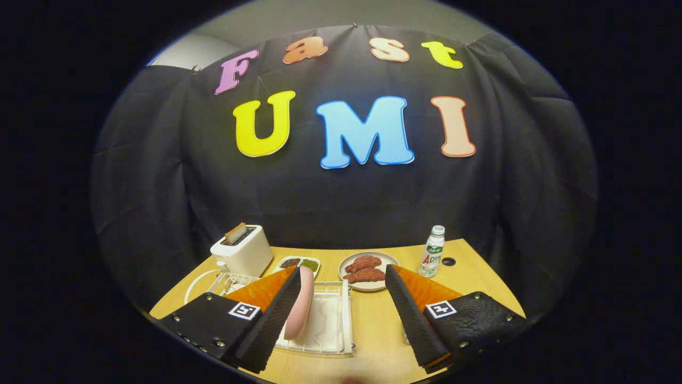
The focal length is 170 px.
Estimate the camera's range to pixel column 371, row 229. A rough figure will do.
=> approx. 708 millimetres
Estimate, in the real 3D scene, the distance from pixel column 262, row 193 to the light wooden counter at column 373, row 325. A rough figure will do.
=> approx. 692 millimetres
What is the depth value of the light wooden counter at column 373, row 325? A rough figure will do.
=> approx. 315 millimetres
So how far away from us is pixel column 482, row 238 in this picture? A rough figure will do.
=> approx. 668 millimetres
depth of pixel column 320, row 117
A rough figure will do.
=> approx. 606 millimetres
Is it more than 310 millimetres from the camera to pixel column 402, row 82? Yes or no?
=> yes
Give the depth of pixel column 353, row 158 relative to the camera. A rough figure will do.
=> approx. 638 millimetres
Measure how far pixel column 320, row 117 and pixel column 402, row 82 are from each other. A rough figure will do.
=> approx. 382 millimetres
